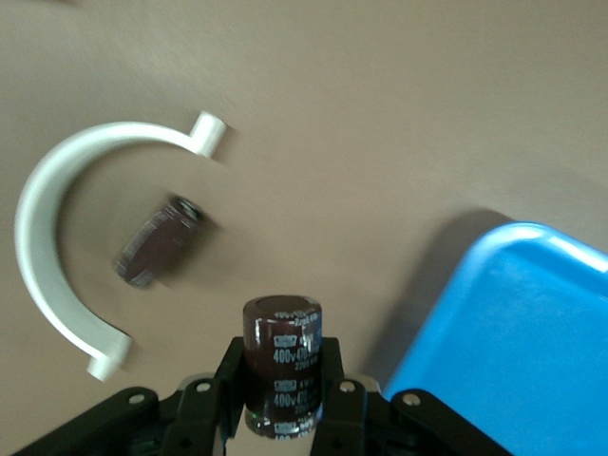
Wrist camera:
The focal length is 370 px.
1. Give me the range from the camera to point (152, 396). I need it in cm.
11.1 cm
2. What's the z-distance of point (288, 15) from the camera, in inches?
9.2 in
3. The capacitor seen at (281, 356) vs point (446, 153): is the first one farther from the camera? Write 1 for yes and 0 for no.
0
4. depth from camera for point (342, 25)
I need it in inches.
9.2 in
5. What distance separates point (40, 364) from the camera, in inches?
11.1 in
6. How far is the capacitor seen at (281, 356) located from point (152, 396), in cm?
4.2 cm
